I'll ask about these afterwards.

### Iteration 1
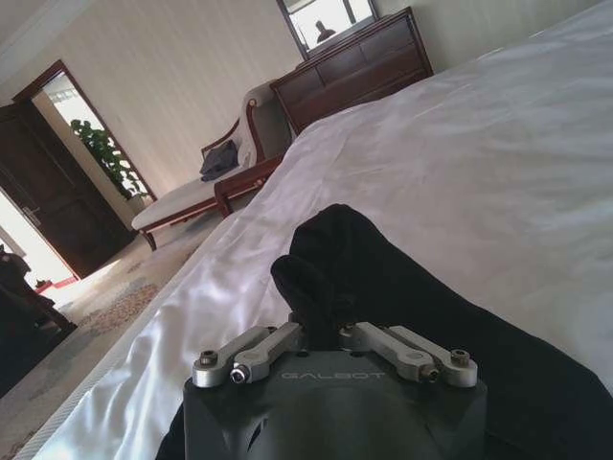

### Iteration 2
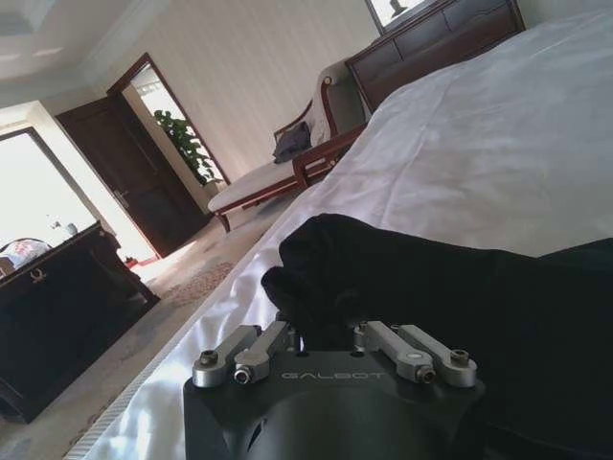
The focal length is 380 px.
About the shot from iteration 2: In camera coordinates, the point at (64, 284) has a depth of 2.68 m.
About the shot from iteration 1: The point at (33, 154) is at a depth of 4.16 m.
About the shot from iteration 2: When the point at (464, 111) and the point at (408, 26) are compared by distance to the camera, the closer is the point at (464, 111).
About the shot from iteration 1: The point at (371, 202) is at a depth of 0.62 m.
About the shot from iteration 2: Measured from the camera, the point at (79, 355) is 2.63 m away.
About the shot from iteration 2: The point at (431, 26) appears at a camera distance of 2.57 m.
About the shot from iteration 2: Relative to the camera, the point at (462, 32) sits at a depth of 2.52 m.
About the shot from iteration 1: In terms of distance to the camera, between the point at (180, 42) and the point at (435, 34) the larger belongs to the point at (180, 42).
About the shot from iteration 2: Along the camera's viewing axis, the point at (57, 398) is 2.41 m out.
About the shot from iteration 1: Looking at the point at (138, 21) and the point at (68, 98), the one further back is the point at (68, 98).
